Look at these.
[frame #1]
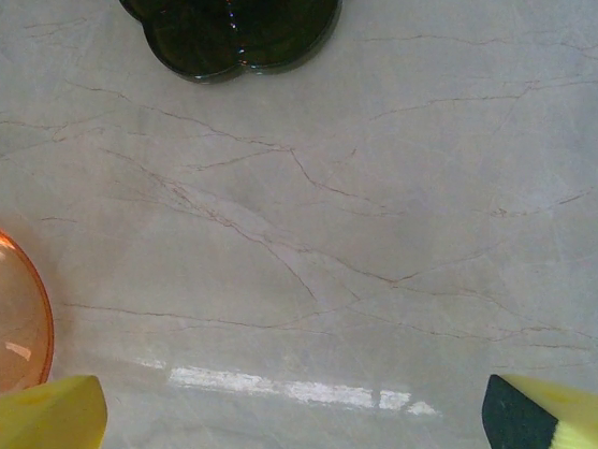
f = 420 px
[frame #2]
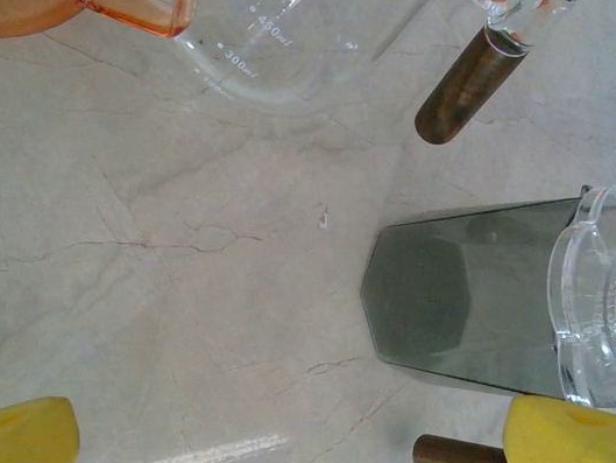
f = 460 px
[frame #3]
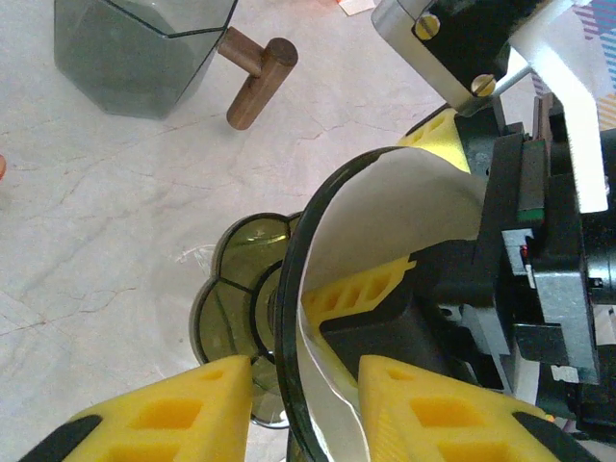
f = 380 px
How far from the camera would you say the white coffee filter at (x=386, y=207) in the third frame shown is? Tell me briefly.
The camera is 12.7cm from the white coffee filter at (x=386, y=207) in the third frame shown.
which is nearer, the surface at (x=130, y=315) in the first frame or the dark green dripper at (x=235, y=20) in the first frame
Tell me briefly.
The dark green dripper at (x=235, y=20) in the first frame, I think.
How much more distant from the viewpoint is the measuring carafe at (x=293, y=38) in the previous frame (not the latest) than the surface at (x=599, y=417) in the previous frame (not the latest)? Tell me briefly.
The measuring carafe at (x=293, y=38) in the previous frame (not the latest) sits 14.6cm further back.
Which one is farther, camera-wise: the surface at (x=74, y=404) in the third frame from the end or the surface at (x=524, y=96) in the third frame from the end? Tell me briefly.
The surface at (x=524, y=96) in the third frame from the end is deeper.
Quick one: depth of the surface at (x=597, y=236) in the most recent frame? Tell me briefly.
Depth: 10.3cm.
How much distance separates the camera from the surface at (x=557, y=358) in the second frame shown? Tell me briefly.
The depth is 15.8cm.
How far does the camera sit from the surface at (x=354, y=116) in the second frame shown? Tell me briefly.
Approximately 24.4cm.
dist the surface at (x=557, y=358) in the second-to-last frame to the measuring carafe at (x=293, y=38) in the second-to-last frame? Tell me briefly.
Roughly 17.9cm in a straight line.
